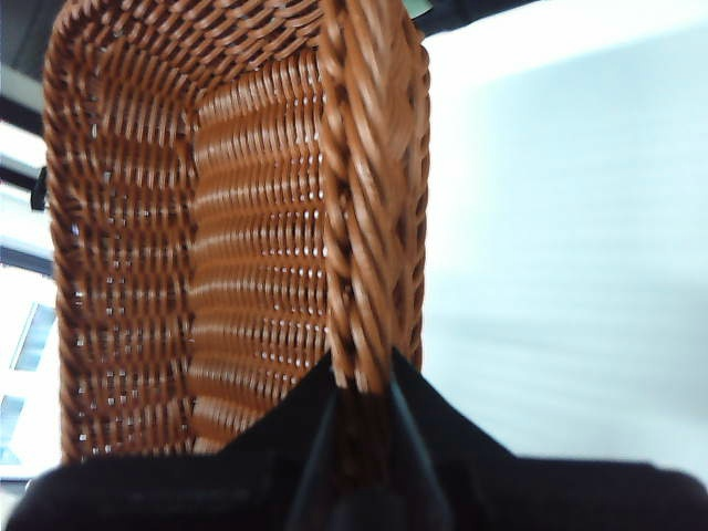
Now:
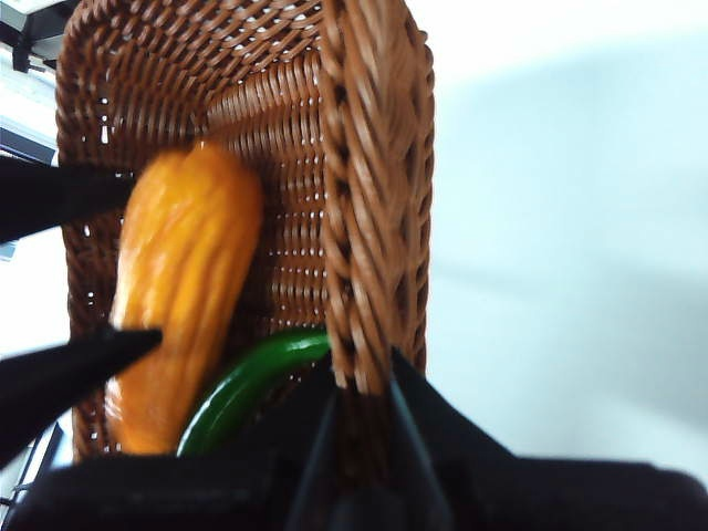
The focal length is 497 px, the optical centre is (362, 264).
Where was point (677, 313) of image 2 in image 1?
[555, 376]
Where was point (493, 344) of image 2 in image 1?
hidden
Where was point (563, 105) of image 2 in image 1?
[462, 209]
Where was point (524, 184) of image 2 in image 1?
[439, 275]
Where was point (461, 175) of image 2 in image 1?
hidden
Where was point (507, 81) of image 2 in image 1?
hidden
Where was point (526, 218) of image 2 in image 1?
[442, 304]
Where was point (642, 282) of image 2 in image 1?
[528, 352]
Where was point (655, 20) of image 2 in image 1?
[522, 137]
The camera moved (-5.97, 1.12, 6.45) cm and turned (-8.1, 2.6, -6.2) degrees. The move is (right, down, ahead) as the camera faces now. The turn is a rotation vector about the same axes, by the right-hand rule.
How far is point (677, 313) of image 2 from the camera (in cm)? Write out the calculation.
In image 1: (555, 376)
Lens distortion: small
With the camera's turn undone = (555, 376) rotated by (8.1, -2.6, 6.2) degrees = (516, 321)
Disparity in x = 516 - 677 = -161 px
Pixels from centre = 516 - 362 = 154 px
Depth = (focal length · move right - pixels from centre · move ahead) / disparity = (497 · (-5.97) - 154 · 6.45) / (-161) = (-2967.09 - 993.3) / (-161) = -3960.39 / (-161) = 24.6 cm
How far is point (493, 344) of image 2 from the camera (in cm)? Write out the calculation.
In image 1: hidden, so can't triangulate
Depth ≈ 30.1 cm
